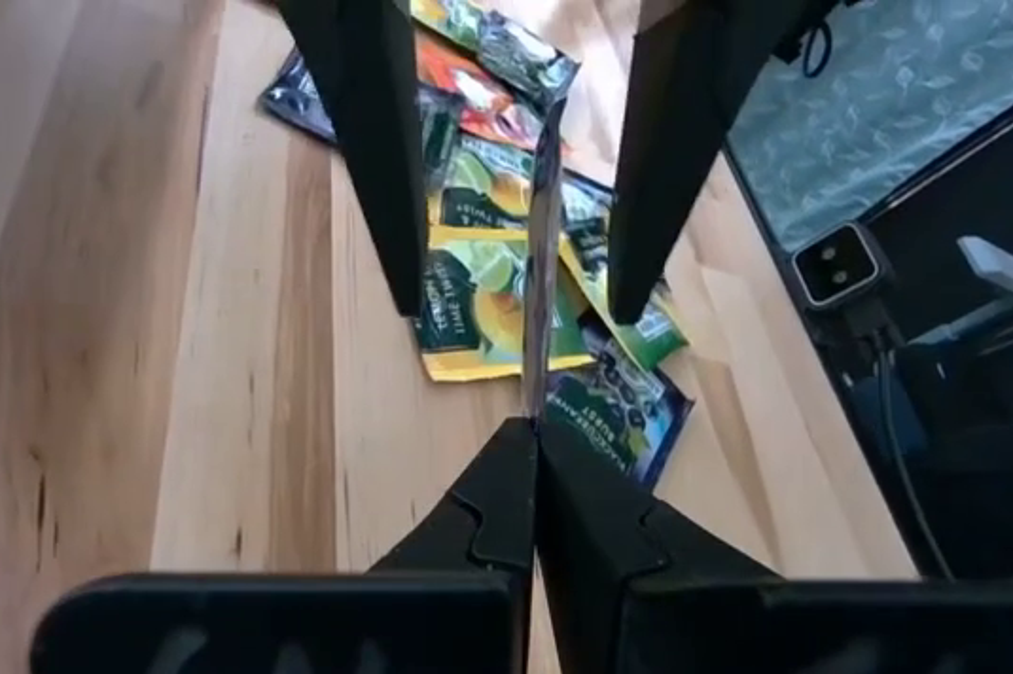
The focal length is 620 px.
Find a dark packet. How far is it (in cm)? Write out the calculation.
Location: (517, 55)
Opposite edges: (479, 33), (565, 90)
Size in the image = √((565 − 479)² + (90 − 33)²) = 103 px
Actual size ≈ 5.9 cm
Distance from the camera = focal length × actual size / size in the image = 620 × 5.9 / 103 = 35.5 cm
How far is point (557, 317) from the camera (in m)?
0.248
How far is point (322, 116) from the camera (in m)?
0.239
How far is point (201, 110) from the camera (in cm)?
21.1
